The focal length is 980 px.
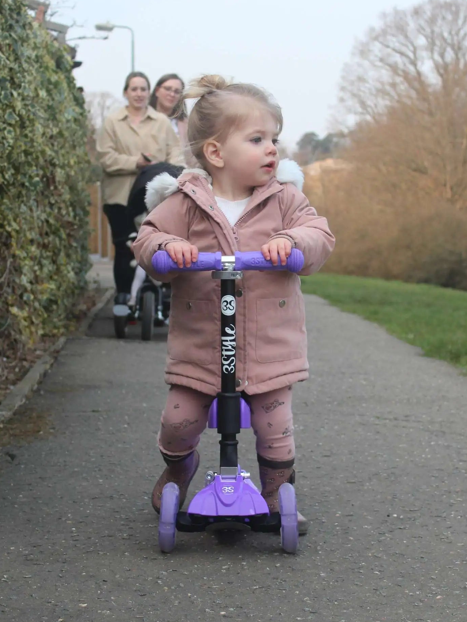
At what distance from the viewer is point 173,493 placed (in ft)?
11.4

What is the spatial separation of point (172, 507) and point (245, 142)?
1.34 metres

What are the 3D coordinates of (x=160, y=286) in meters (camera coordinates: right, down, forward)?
(-0.66, -0.22, 8.93)

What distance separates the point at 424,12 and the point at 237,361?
31820mm

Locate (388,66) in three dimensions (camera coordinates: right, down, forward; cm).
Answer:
(527, -834, 3349)

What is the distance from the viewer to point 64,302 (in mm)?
8748

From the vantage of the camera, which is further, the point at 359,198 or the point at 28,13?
the point at 359,198

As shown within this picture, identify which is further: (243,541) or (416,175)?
(416,175)

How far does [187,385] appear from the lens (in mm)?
3510

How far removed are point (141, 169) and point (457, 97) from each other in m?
24.5

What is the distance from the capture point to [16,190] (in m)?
5.70

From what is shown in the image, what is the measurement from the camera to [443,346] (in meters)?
9.15

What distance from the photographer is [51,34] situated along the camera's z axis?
933 cm

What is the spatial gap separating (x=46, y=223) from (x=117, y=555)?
4.36m

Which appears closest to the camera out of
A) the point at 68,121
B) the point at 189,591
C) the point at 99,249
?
the point at 189,591

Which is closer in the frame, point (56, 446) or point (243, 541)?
point (243, 541)

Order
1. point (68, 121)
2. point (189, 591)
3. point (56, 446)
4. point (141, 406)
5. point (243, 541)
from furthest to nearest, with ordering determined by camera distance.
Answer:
point (68, 121) > point (141, 406) > point (56, 446) > point (243, 541) > point (189, 591)

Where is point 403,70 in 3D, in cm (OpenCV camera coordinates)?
(573, -810, 3311)

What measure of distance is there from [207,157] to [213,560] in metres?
1.46

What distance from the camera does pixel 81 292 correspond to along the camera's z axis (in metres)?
10.7

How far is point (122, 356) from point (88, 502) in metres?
3.96

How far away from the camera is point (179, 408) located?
3.56 meters

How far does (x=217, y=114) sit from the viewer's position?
3.61m
